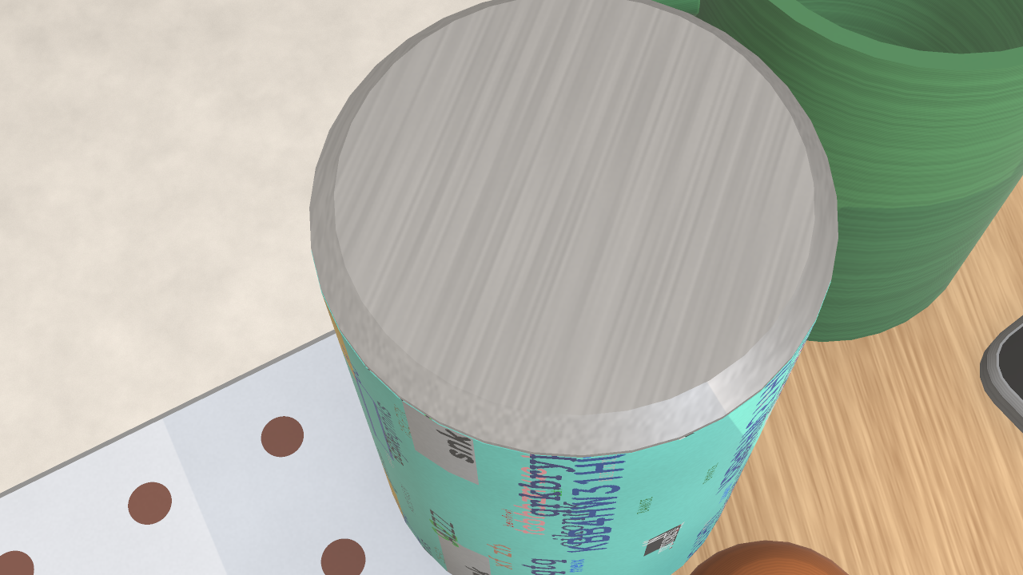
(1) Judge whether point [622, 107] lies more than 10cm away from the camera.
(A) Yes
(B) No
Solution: A
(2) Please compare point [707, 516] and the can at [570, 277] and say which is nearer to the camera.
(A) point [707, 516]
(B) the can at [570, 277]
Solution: B
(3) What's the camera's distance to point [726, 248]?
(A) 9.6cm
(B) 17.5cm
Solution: B
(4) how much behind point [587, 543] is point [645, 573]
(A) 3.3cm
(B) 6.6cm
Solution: A
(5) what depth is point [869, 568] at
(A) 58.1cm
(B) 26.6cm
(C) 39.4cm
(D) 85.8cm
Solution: B
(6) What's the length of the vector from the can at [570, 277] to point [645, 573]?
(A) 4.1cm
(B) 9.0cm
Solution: B
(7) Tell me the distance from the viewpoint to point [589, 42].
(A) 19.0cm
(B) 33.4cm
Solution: A
